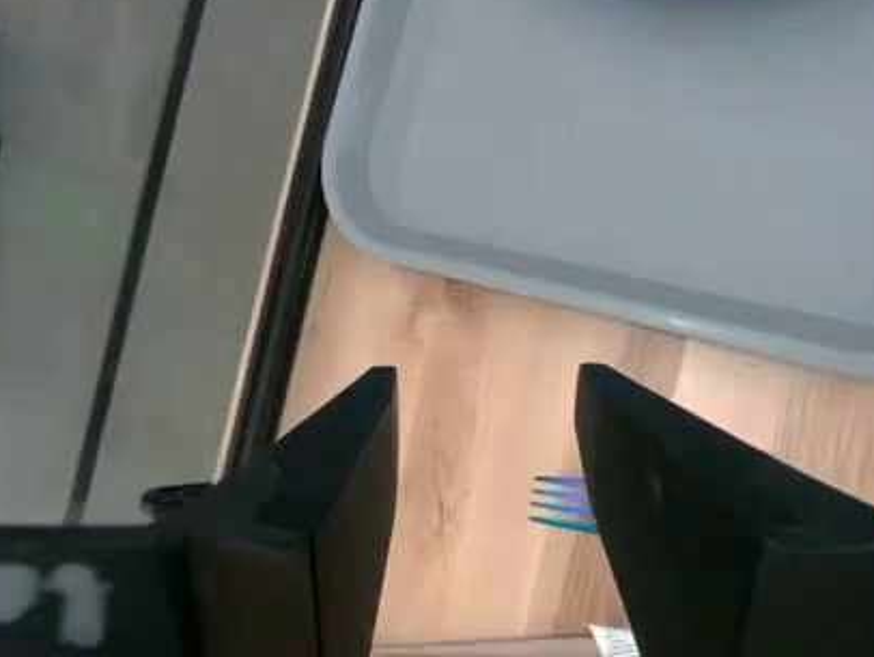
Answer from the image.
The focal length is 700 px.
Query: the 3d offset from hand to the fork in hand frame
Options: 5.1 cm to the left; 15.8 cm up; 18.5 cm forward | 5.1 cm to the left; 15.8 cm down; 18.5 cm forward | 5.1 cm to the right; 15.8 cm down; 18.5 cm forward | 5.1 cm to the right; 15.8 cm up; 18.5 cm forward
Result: 5.1 cm to the right; 15.8 cm down; 18.5 cm forward
